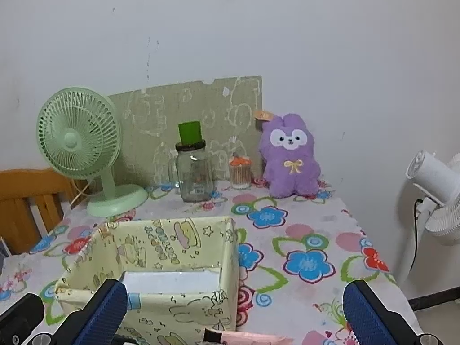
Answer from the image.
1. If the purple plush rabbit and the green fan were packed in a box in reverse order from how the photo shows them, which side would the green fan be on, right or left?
right
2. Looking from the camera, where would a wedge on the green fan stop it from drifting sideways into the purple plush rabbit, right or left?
right
